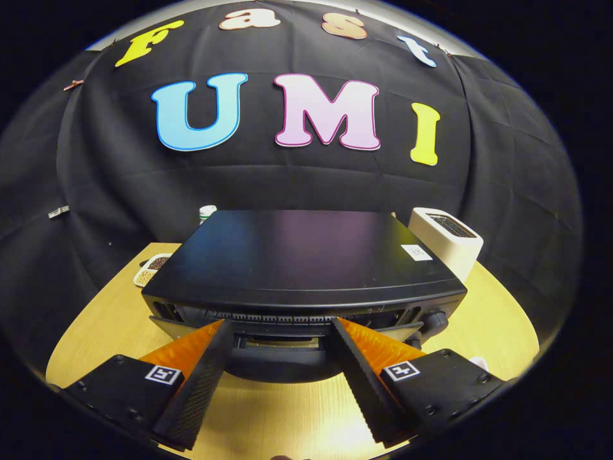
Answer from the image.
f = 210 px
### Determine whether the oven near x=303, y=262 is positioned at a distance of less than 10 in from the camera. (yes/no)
yes

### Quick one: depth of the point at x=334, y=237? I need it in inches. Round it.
10

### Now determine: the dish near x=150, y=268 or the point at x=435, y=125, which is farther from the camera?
point at x=435, y=125

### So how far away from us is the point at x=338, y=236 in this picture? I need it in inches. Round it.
10

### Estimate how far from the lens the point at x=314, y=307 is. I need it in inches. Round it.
6

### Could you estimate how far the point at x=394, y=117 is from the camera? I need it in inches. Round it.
24

